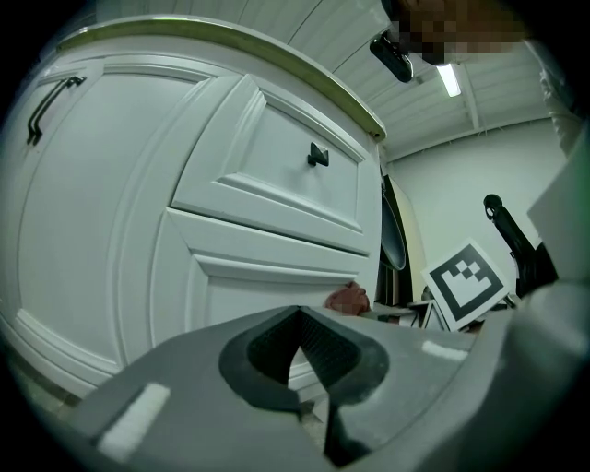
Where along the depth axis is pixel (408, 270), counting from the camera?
51.0 inches, roughly.

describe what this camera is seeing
A fisheye view over dark gripper jaws facing a white panelled cabinet with black hardware, with a black-and-white printed marker and some clutter off to the right.

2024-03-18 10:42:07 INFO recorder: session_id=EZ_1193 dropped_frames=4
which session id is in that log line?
The session id is EZ_1193.

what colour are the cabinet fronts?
White

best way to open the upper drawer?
Grip the knob and pull straight out gently.

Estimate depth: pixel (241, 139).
It's about 5.1 inches away.

